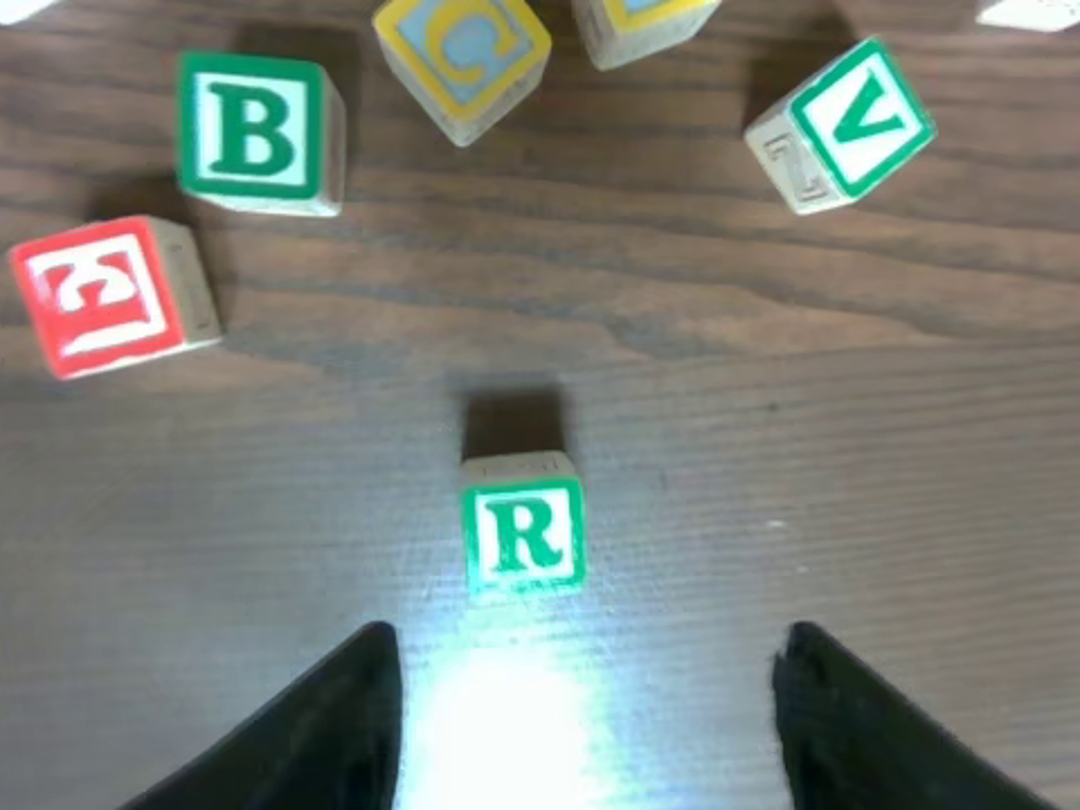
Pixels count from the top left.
To grasp the small green-lettered wooden cube near (520, 487), what opening width is needed? Reply in plain English.
Answer: The small green-lettered wooden cube near (520, 487): about 2.9 centimeters.
